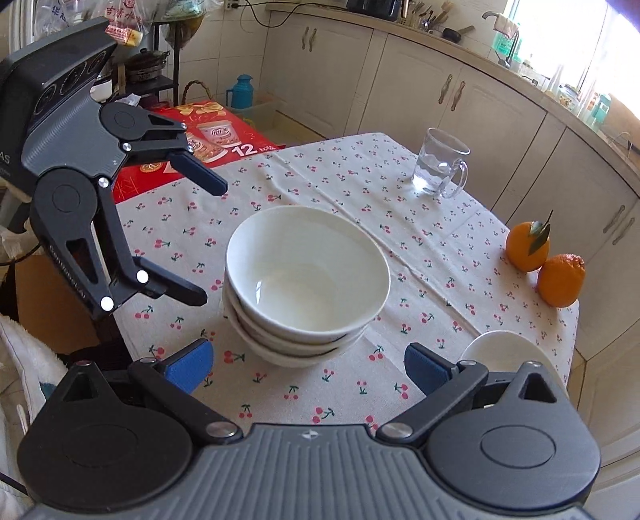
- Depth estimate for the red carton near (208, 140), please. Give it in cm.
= 49.7
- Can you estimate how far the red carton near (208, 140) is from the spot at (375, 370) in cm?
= 48.5
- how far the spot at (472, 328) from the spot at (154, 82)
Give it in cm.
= 152.1
